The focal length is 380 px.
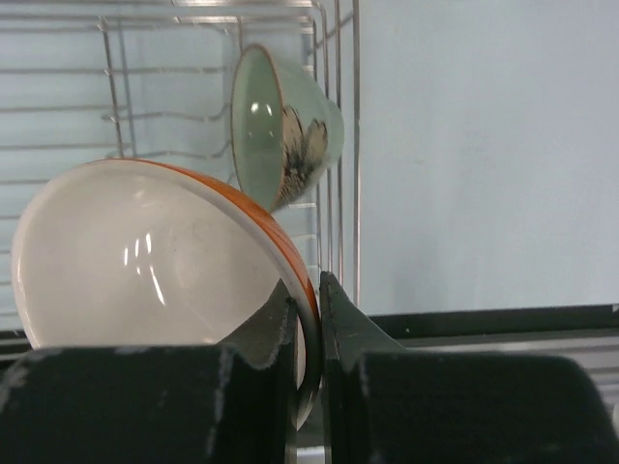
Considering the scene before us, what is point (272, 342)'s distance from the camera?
0.262ft

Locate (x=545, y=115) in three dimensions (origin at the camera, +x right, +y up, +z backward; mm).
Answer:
(238, 122, -384)

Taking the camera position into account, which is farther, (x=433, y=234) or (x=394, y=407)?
(x=433, y=234)

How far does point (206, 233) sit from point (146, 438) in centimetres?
13.7

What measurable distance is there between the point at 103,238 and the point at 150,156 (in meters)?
0.229

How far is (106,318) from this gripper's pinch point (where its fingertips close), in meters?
0.086

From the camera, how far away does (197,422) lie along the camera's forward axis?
0.031 meters

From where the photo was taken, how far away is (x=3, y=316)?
370 mm

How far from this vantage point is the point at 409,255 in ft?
1.321

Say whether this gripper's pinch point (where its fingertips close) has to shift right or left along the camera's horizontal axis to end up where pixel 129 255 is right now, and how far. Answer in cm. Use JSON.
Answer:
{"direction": "left", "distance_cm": 7.7}

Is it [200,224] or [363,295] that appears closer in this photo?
[200,224]

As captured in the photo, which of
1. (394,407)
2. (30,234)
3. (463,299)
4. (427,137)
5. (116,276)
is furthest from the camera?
(463,299)

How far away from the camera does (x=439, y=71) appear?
36.3 centimetres

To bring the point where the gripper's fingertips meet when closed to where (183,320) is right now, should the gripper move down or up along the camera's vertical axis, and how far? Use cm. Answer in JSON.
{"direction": "down", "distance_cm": 2.2}

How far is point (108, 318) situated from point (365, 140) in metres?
0.284

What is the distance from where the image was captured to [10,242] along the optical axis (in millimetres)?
357

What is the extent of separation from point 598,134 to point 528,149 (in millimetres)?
79

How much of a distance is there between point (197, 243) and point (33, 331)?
0.221 feet

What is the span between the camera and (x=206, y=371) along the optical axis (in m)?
0.033

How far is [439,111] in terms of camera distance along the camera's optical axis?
1.220 ft

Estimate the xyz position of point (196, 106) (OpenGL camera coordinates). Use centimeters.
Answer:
(-10.8, 11.8, -34.7)

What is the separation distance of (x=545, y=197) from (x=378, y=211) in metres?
0.185

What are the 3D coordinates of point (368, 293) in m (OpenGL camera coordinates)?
(0.058, -0.063, -0.407)

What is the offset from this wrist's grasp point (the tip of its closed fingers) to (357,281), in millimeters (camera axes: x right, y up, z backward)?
(47, -33, -253)

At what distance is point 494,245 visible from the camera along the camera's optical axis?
0.411 meters

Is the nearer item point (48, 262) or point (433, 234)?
point (48, 262)

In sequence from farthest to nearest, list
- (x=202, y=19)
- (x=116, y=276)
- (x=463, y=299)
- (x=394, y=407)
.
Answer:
(x=463, y=299) > (x=202, y=19) > (x=116, y=276) > (x=394, y=407)
